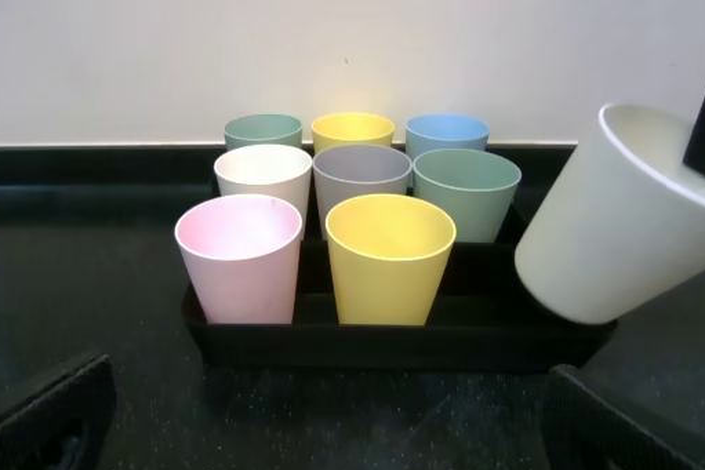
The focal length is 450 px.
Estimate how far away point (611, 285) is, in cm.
20.5
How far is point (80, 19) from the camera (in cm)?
46.0
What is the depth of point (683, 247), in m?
0.18
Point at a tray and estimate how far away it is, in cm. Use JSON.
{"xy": [396, 343], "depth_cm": 26.6}
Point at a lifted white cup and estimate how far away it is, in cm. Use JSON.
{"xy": [631, 219], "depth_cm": 18.1}
